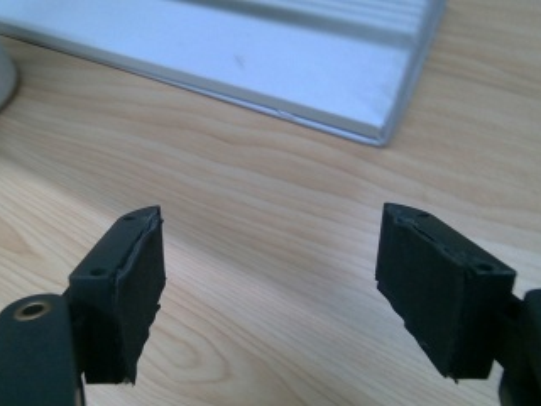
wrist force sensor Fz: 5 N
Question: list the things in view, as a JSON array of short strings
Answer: ["black gripper fingers", "wood-grain surface", "silver-grey rimmed object with ridges", "rounded grey object at left edge"]

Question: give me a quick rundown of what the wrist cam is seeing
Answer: Two black gripper fingers are spread apart over a light wood-grain surface, with nothing between them. A flat silver-grey object with a raised rim and a ridged area lies at the top of the view. Part of a rounded grey object shows at the left edge.

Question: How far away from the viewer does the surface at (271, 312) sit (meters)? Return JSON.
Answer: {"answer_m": 0.164}

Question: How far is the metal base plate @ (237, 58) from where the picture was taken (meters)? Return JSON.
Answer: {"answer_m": 0.235}

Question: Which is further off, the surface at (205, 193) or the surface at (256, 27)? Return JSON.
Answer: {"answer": "surface at (256, 27)"}

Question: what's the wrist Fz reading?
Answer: The wrist force sensor reads 5 N on Fz.

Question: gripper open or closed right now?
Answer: Open

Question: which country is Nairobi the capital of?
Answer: Kenya

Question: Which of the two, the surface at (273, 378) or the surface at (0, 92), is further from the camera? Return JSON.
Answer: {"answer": "surface at (0, 92)"}

